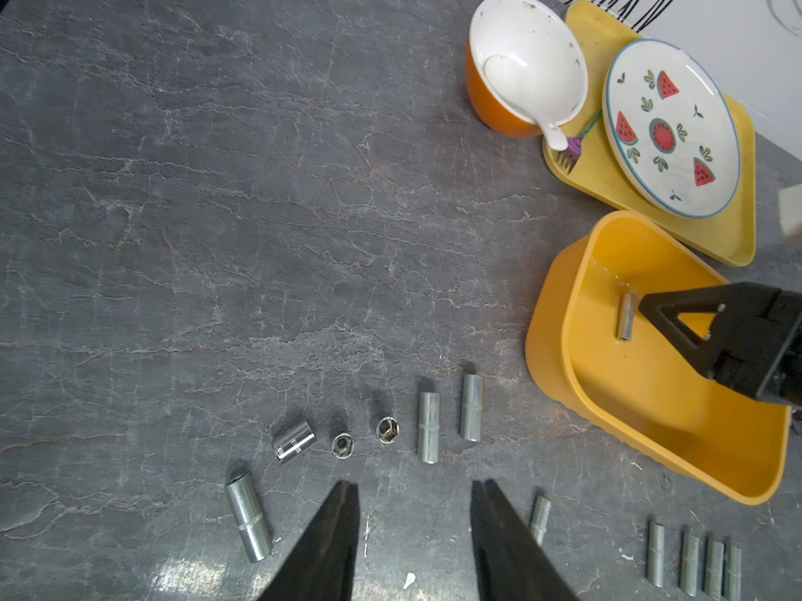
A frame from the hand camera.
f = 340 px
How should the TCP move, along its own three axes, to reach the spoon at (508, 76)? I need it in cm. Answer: right by 9.3 cm, up by 12.6 cm and forward by 32.5 cm
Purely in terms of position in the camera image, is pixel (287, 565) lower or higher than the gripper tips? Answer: lower
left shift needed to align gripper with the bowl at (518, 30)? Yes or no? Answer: no
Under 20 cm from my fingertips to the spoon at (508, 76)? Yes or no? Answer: no
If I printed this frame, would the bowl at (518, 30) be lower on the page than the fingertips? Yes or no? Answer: no
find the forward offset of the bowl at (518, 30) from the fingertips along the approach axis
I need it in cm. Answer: 32.0 cm
